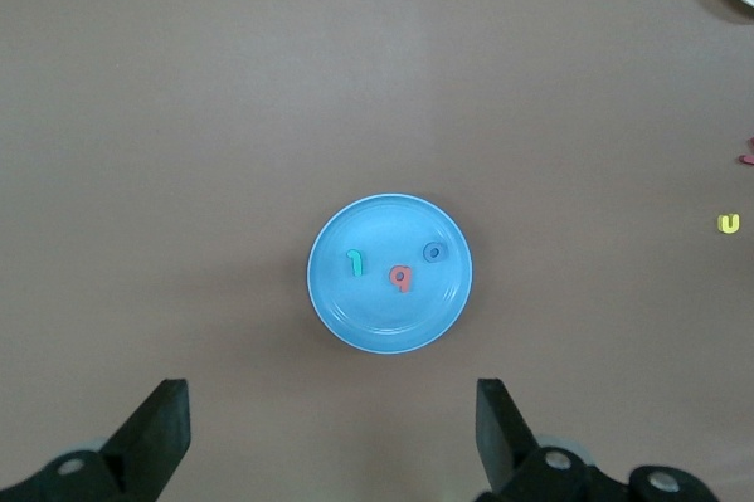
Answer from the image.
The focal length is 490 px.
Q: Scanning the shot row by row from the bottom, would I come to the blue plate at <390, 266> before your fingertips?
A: no
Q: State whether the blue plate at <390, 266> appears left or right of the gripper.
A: right
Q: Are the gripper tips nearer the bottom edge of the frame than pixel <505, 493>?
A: no
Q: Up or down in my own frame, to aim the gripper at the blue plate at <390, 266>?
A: down
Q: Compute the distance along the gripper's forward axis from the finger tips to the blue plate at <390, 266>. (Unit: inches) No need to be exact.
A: 17
